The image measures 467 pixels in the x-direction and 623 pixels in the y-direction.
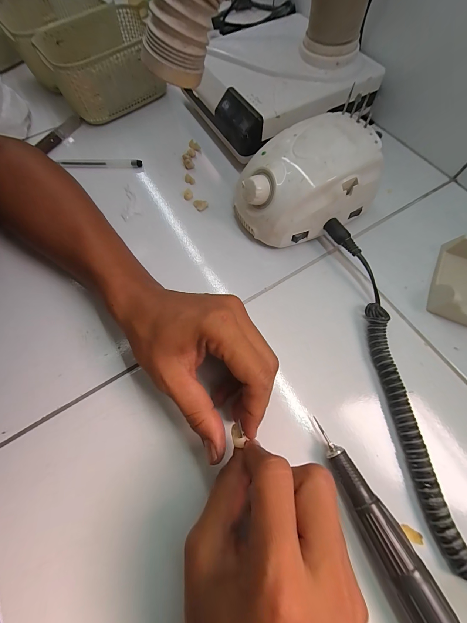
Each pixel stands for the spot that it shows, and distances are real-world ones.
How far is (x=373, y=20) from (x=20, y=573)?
25.11 inches

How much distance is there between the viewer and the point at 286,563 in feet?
0.42

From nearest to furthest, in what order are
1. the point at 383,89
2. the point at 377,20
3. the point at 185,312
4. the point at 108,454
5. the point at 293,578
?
the point at 293,578 → the point at 185,312 → the point at 108,454 → the point at 377,20 → the point at 383,89

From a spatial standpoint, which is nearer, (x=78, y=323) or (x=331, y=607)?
(x=331, y=607)

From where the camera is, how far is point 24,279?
28.1cm

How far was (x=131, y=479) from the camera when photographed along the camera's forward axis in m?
0.22

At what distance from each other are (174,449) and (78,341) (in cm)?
14.3

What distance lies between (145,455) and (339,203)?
29.6 cm

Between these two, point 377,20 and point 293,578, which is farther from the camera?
point 377,20

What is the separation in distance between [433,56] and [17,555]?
0.67m

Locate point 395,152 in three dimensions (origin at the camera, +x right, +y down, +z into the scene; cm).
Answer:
(21.7, -21.5, 34.7)

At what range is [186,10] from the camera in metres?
0.21

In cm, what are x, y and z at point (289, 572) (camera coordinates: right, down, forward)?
(2.4, 11.4, 12.7)

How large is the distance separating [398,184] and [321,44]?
7.45 inches

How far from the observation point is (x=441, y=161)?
0.39 m

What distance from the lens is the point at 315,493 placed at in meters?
0.16

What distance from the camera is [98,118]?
36.5 cm

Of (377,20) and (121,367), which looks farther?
(377,20)

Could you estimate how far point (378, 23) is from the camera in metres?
0.30

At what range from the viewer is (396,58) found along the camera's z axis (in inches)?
12.88

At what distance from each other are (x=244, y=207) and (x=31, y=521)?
0.33 meters

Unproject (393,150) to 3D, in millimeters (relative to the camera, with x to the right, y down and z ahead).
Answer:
(215, -219, 347)

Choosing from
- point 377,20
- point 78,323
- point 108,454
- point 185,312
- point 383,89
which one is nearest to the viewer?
point 185,312
